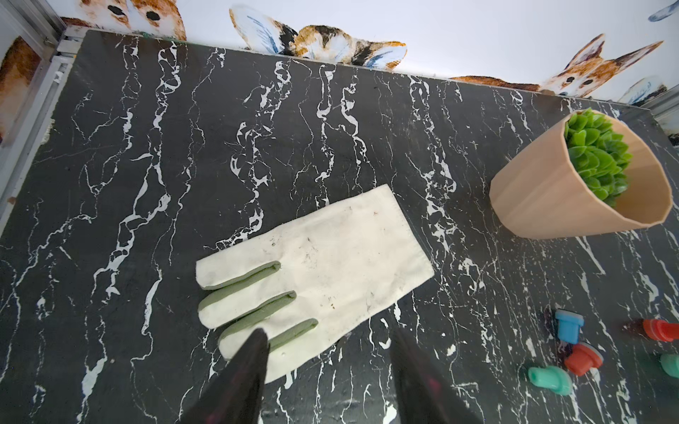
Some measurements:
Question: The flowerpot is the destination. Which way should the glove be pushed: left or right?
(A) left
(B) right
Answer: B

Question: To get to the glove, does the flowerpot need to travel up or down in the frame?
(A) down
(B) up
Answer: A

